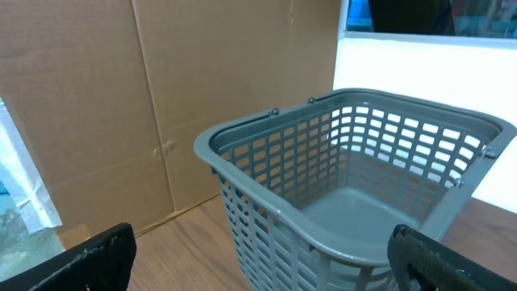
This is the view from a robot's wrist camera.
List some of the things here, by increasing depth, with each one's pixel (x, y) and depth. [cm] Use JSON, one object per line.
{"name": "brown cardboard sheet", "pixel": [73, 79], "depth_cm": 39.7}
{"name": "brown cardboard sheet", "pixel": [208, 63], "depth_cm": 53.8}
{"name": "gray plastic basket", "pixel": [314, 193], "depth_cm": 60.4}

